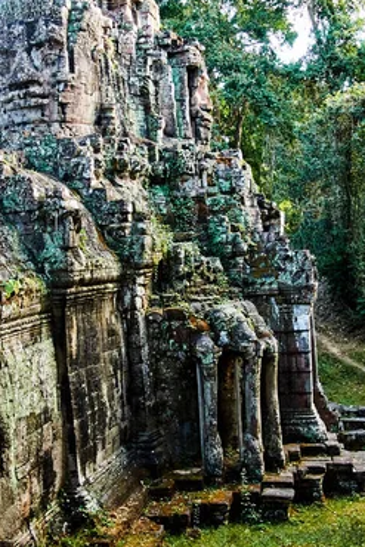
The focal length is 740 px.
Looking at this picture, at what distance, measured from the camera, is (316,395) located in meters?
14.1

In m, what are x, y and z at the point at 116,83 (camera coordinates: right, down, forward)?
(-1.36, -3.88, 14.81)

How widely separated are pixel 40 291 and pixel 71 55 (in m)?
6.72

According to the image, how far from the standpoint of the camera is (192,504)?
10.2 m

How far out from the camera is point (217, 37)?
28.2 m

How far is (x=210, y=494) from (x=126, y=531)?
1.82 meters

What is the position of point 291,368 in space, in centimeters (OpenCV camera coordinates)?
(197, 172, 1354)

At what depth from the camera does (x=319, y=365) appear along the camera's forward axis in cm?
2201

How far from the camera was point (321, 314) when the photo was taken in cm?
2589

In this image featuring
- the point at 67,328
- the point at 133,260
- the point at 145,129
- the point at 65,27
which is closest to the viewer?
the point at 67,328

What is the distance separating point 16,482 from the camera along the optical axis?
7564 millimetres

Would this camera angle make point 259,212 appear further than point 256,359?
Yes

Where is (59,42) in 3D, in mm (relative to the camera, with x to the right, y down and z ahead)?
(-2263, -4275, 13308)

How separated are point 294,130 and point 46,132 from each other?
15.2 m

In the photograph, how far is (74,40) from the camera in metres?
13.6

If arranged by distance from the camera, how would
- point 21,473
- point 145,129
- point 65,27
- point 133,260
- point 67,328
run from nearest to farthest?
point 21,473, point 67,328, point 133,260, point 65,27, point 145,129

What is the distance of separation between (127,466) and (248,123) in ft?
70.9

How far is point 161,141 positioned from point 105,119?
2.17 m

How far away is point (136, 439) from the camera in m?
11.5

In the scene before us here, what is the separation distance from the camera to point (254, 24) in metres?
29.5

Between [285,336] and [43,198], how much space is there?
609 cm

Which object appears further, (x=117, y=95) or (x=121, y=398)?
(x=117, y=95)

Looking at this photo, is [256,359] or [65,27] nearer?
[256,359]
